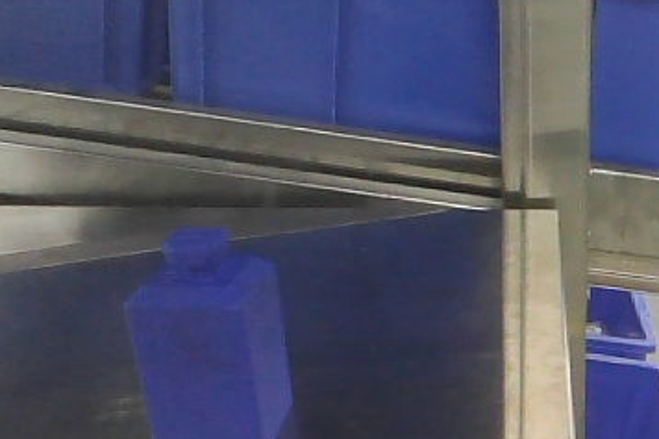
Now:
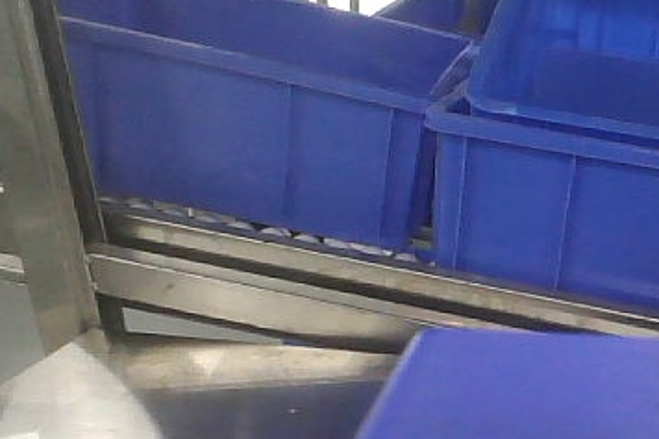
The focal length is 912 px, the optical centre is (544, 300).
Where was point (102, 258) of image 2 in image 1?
out of view
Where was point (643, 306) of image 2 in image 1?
[441, 138]
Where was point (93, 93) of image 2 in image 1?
out of view
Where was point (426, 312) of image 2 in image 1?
[167, 154]
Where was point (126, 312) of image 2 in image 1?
out of view
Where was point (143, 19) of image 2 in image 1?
out of view
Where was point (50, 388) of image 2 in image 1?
out of view
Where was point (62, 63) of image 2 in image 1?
out of view
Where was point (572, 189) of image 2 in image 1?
out of view
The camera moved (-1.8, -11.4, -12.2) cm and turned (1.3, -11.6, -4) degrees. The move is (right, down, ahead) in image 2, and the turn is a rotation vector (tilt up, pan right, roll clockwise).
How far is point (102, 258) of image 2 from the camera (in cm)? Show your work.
In image 1: out of view, so can't triangulate
Estimated depth ~ 84.2 cm
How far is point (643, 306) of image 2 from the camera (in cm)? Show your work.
In image 1: (441, 138)
Lens distortion: small
Without the rotation = (441, 138) rotated by (-1.3, 11.6, 4) degrees = (637, 159)
Parallax in y = 159 - 306 = -147 px
Pixels from centre = 159 - 300 = -141 px
Depth = (focal length * move down - pixels from centre * move ahead) / parallax = (912 * (-11.4) - (-141) * (-12.2)) / (-147) = (-10396.8 - 1720.2) / (-147) = -12117 / (-147) = 82.4 cm
